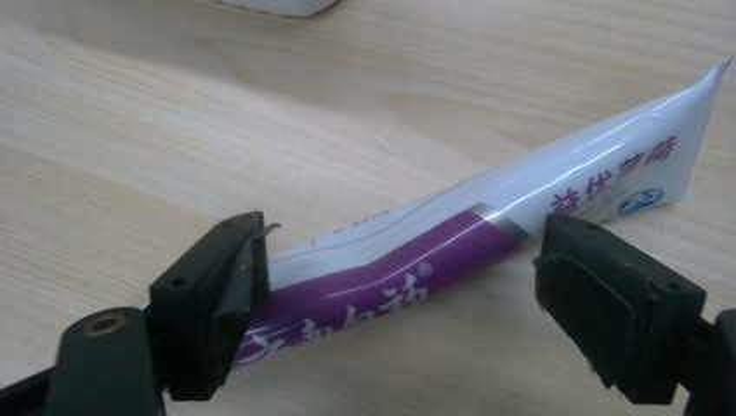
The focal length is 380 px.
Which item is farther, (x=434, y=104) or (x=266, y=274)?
(x=434, y=104)

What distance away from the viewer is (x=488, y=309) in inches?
4.86

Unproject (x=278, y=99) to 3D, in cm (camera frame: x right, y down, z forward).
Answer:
(-3.5, -4.3, 15.1)

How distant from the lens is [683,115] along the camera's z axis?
94 mm

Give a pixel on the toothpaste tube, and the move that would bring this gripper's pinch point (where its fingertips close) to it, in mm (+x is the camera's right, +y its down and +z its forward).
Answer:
(485, 234), offset (22, 0, -15)

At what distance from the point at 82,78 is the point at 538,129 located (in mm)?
192

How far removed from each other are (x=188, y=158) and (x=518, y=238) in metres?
0.125

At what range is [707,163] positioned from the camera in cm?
12.4

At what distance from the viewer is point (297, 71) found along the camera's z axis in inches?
6.01

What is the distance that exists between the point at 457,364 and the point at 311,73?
4.74 inches

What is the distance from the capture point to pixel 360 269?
10.1 centimetres

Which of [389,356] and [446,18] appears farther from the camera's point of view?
[446,18]

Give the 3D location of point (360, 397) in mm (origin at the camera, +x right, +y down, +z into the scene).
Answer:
(-2, 62, 123)

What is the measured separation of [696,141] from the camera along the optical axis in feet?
0.336

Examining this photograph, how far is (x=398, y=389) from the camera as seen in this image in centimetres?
12.2

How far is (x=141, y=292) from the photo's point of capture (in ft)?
0.460

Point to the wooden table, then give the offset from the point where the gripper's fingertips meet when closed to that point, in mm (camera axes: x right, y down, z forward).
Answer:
(131,130), offset (-107, -39, 44)

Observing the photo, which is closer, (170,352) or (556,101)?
(170,352)

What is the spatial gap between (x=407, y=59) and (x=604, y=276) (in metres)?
0.109
